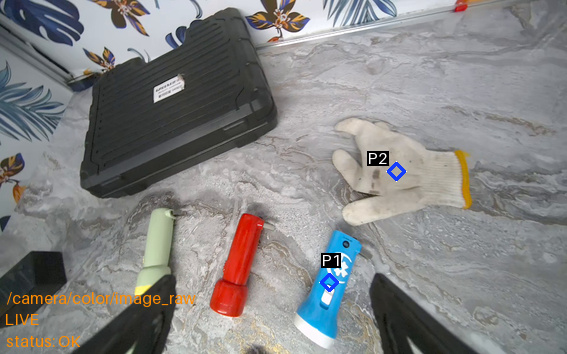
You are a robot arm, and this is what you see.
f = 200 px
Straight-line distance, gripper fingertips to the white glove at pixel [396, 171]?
24.8 cm
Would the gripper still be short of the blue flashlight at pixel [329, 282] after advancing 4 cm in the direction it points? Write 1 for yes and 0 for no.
1
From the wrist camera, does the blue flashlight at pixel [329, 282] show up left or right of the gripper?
right
